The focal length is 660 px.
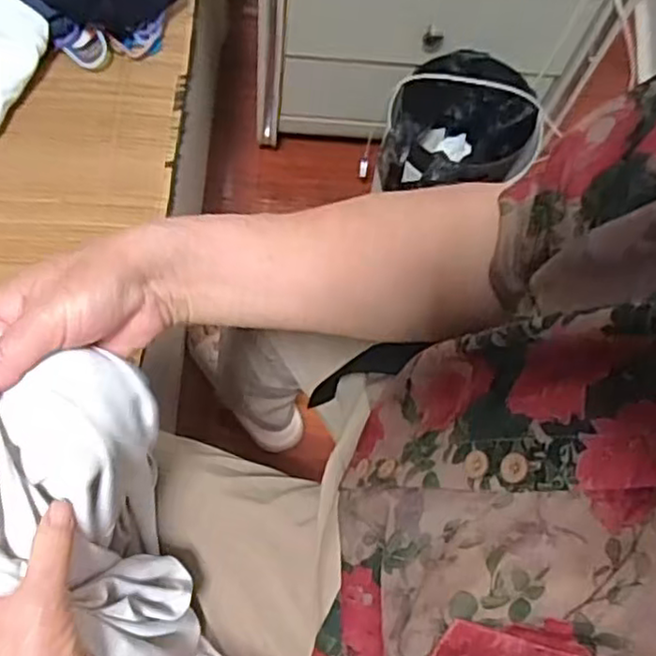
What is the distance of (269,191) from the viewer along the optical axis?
4.070 feet

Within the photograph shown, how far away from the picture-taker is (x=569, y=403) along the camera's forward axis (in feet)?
0.876

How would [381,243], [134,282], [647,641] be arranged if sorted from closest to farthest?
[647,641]
[134,282]
[381,243]

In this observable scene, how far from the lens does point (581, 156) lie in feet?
1.132

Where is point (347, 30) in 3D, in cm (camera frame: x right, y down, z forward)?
(1.6, -39.4, 103.8)

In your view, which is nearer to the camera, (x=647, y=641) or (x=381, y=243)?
(x=647, y=641)

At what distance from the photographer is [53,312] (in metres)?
0.321

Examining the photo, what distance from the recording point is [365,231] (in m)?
0.382

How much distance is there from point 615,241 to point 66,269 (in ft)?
0.796

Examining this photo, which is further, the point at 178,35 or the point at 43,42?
the point at 178,35

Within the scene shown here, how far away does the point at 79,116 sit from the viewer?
0.792 meters

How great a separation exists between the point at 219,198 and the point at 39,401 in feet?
3.332

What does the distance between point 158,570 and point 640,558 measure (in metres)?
0.305

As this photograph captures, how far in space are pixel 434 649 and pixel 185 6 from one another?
2.701 ft

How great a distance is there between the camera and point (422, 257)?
38.2 cm

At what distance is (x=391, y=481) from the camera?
1.103 feet

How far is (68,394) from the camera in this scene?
0.334 m

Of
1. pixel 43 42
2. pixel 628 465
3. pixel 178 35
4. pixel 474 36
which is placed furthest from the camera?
pixel 474 36

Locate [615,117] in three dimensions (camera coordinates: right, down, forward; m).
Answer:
(0.128, -0.089, 0.350)

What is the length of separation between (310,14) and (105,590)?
0.874 meters

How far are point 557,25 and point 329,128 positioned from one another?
373 mm

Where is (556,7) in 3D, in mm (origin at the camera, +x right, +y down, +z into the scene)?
(282, -392, 1007)

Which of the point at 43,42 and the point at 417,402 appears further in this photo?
the point at 43,42
